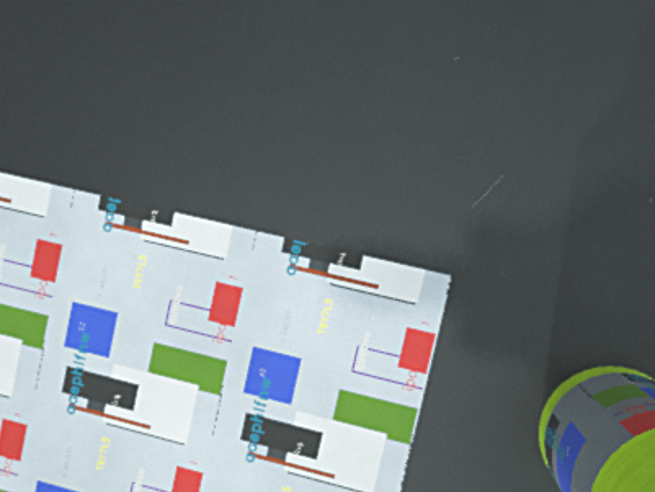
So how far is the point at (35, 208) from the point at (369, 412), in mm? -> My estimate is 196 mm.
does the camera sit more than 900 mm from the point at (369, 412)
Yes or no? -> No
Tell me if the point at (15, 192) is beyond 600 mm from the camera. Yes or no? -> No
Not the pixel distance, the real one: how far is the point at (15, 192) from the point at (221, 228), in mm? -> Roughly 109 mm in a straight line.
